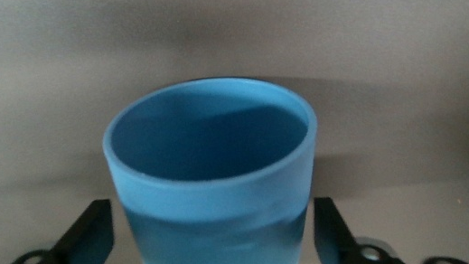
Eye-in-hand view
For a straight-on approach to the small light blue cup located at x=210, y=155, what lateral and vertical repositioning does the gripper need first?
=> left by 0 cm / up by 2 cm
